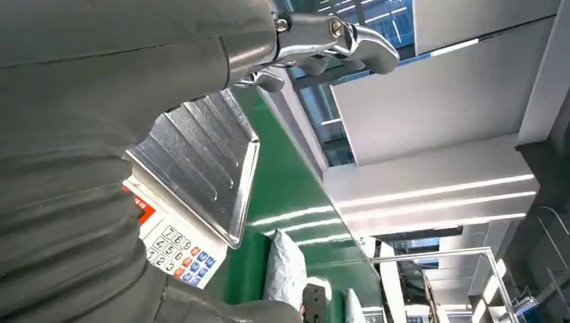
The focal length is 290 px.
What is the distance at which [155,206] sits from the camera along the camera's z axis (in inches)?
11.80

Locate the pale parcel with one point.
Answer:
(286, 269)

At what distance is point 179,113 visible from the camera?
0.357 meters

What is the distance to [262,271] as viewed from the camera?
20.00 inches
